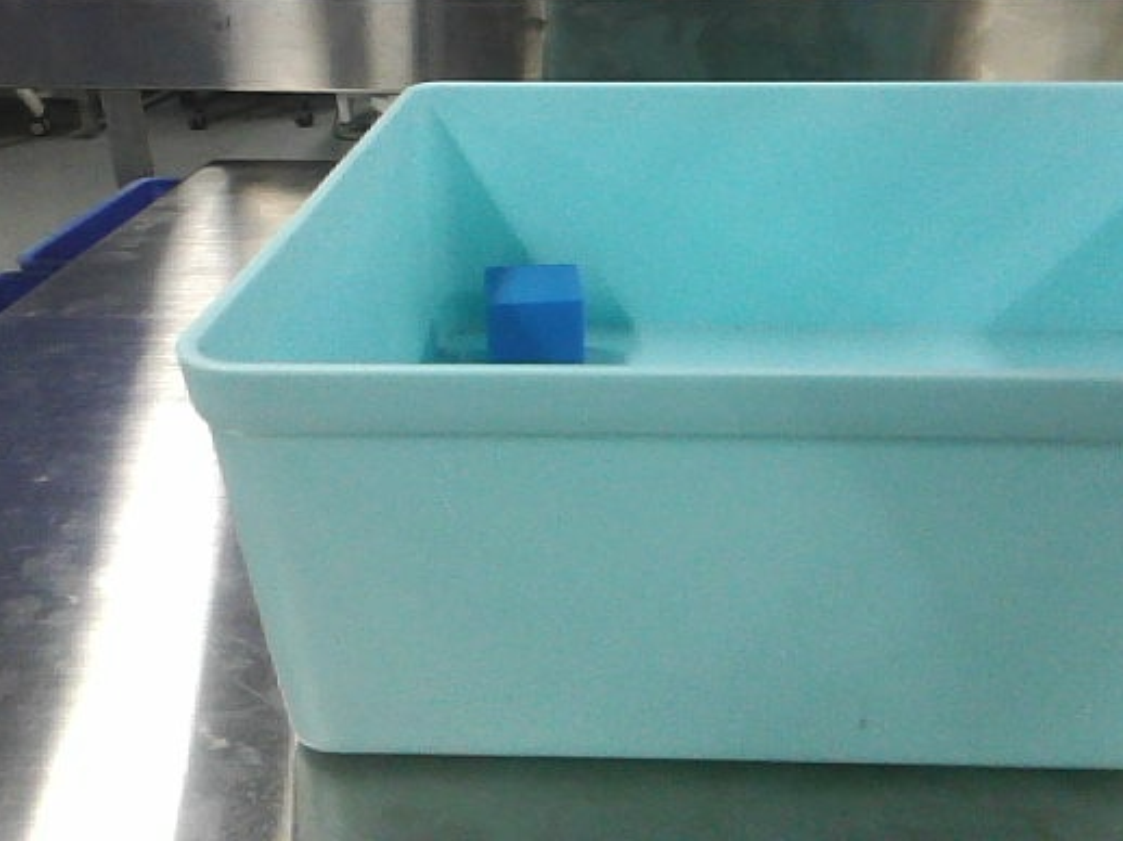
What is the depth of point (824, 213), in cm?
41.6
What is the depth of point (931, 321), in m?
0.430
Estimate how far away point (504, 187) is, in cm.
42.0
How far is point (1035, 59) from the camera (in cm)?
62.4
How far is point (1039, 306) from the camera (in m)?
0.429
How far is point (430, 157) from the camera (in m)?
0.413
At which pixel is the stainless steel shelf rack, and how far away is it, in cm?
(150, 42), 64.6 cm
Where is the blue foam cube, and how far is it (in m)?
(536, 313), 0.378 m
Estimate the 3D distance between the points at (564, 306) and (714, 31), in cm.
30.0
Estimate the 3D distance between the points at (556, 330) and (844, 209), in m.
0.125
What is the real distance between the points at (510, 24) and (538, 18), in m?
0.017
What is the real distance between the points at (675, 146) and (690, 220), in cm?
3.0
